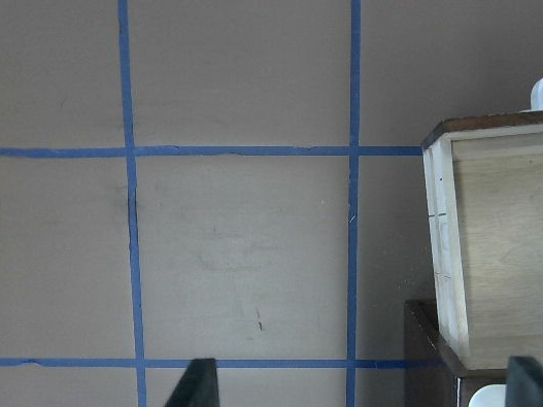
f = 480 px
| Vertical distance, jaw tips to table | 37.1 cm |
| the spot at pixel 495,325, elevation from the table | 12.8 cm |
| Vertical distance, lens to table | 52.4 cm |
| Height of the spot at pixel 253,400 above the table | 0.0 cm |
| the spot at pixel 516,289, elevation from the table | 12.5 cm |
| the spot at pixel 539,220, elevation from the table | 11.7 cm |
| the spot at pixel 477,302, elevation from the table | 12.6 cm |
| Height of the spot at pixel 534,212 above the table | 11.7 cm |
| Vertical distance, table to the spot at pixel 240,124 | 0.0 cm |
